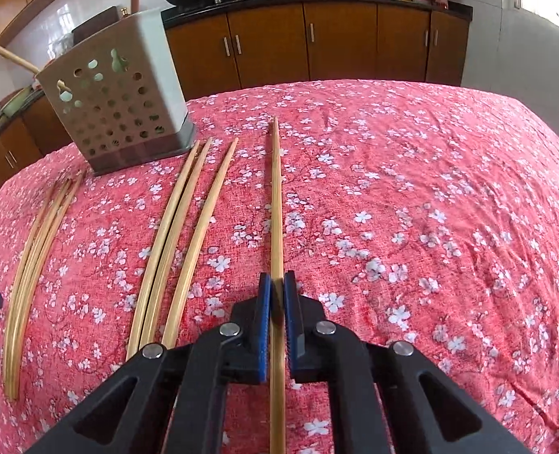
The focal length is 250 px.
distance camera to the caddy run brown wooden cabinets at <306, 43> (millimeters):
1044
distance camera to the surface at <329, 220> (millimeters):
157
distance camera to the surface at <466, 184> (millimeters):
164
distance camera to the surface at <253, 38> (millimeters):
991
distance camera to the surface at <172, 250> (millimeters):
152
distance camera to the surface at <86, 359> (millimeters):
107
